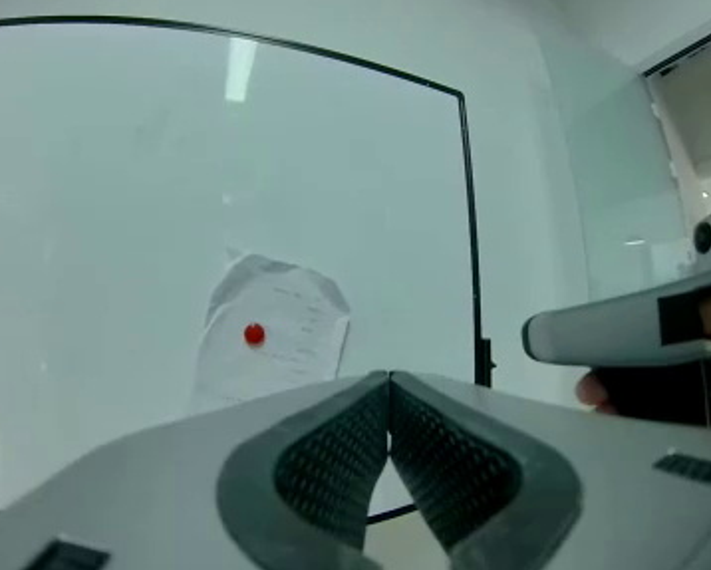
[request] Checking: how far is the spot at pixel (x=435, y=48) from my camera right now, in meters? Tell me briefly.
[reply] The estimated depth of the spot at pixel (x=435, y=48) from the camera is 0.903 meters.
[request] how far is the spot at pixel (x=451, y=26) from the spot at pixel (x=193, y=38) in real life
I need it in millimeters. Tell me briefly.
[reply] distance from the spot at pixel (x=193, y=38) to the spot at pixel (x=451, y=26) is roughly 1113 millimeters
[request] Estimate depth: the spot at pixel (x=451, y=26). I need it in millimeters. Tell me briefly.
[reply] Seen from the camera, the spot at pixel (x=451, y=26) lies at a depth of 929 millimeters.
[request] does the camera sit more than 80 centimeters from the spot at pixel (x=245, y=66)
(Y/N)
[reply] N.
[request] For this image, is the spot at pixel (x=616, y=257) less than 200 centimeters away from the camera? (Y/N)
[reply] Y.
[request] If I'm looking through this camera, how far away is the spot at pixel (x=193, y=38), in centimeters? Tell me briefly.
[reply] The range from the camera to the spot at pixel (x=193, y=38) is 37.7 centimeters.
